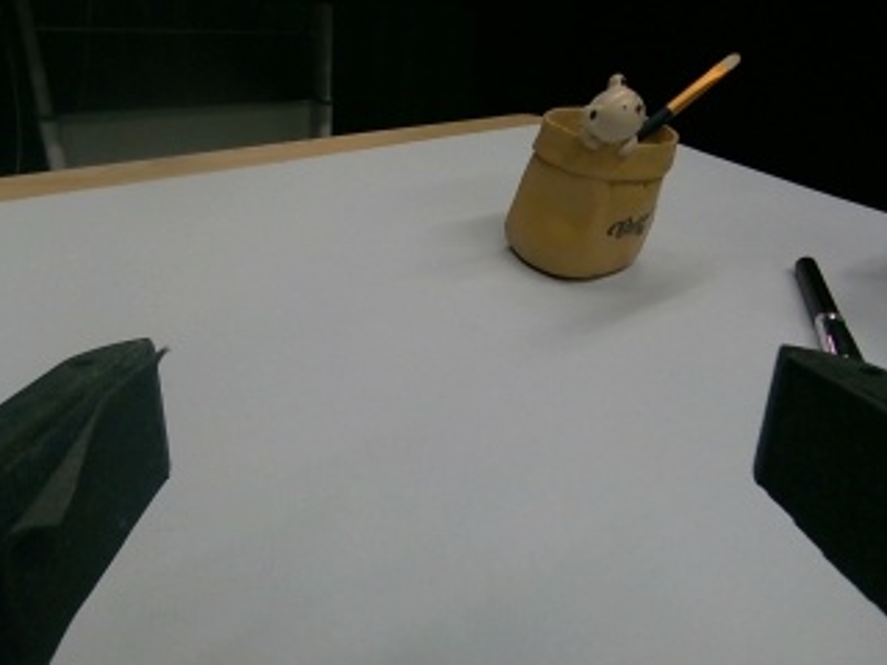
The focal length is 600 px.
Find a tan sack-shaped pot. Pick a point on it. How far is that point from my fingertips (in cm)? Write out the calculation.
Where the fingertips would meet: pixel (451, 373), depth ≈ 11.4 cm
Tan sack-shaped pot: pixel (580, 217), depth ≈ 32.0 cm
Forward = object depth - fingertip depth = 32.0 - 11.4 = 20.6 cm
Right of the fingertips ≈ 8.7 cm
Down from the fingertips ≈ -6.9 cm
Straight-line distance = √(forward² + right² + down²) = √(20.6² + 8.7² + (-6.9)²) = 23.4 cm
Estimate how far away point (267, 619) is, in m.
0.16
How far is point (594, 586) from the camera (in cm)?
18.2
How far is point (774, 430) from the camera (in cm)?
8.7
